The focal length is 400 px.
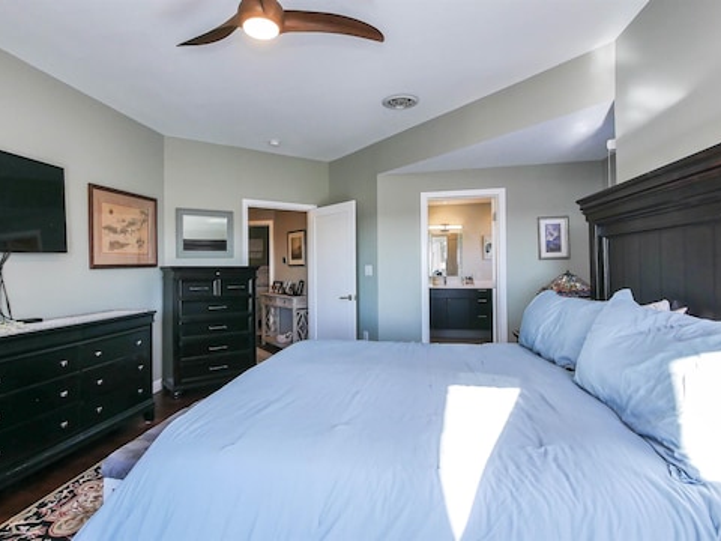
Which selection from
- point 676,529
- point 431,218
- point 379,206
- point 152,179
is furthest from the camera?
point 431,218

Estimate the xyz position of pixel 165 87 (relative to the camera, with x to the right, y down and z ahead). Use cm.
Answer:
(-147, -137, 292)

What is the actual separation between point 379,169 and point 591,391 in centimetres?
329

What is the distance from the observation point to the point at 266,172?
15.0 feet

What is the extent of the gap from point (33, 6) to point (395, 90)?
90.2 inches

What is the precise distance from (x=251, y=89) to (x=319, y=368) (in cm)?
227

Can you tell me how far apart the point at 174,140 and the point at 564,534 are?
4.31 metres

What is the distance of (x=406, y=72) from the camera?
9.36 feet

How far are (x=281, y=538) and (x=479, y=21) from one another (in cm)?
258

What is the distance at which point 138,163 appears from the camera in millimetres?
3567

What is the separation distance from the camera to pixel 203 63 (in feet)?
8.56

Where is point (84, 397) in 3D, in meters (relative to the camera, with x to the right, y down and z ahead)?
(-1.78, 0.82, 2.46)

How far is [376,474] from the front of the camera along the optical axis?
100 cm

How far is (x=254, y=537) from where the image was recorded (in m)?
0.95

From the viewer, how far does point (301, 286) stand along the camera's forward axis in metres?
6.26

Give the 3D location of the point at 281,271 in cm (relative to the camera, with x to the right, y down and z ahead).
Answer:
(-143, 2, 706)

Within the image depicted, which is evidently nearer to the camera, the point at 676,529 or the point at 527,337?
the point at 676,529

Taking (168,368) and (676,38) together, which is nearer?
(676,38)

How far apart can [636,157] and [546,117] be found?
2.61 ft

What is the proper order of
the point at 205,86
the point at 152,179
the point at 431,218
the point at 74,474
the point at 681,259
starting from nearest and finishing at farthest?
the point at 681,259 → the point at 74,474 → the point at 205,86 → the point at 152,179 → the point at 431,218

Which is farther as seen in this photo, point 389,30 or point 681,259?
point 389,30

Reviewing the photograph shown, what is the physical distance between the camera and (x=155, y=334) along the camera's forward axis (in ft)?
12.4

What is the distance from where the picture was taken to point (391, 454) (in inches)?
41.8
